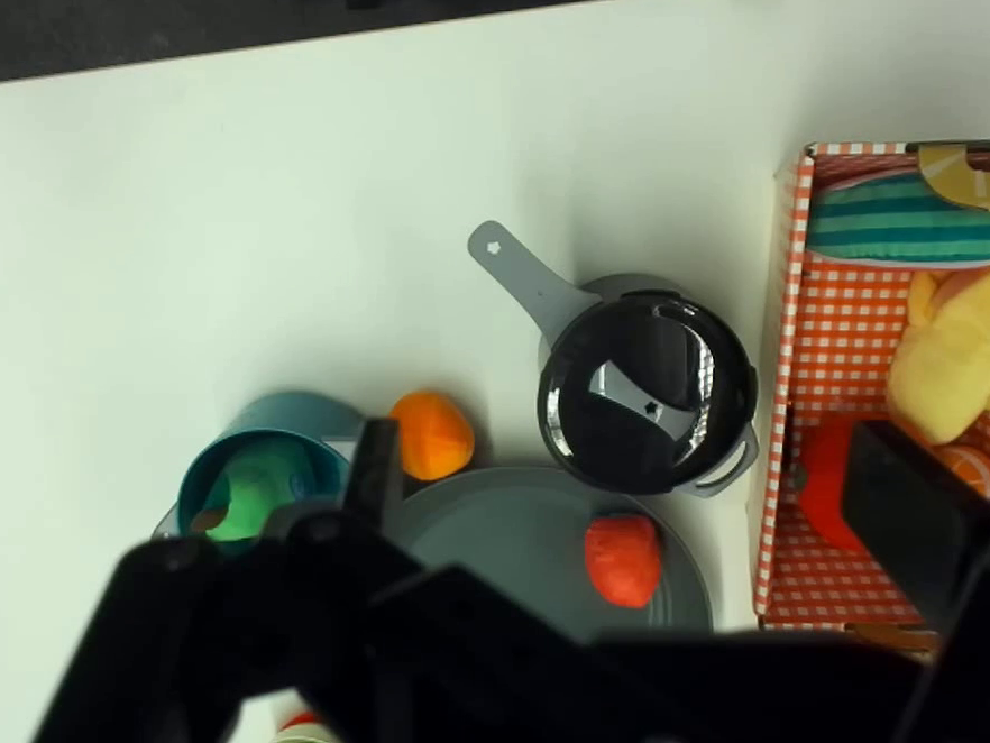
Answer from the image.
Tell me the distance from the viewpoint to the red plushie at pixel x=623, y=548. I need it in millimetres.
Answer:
515 millimetres.
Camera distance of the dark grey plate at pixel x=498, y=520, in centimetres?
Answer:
55.7 centimetres.
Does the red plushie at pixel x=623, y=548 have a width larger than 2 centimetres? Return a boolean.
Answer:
True
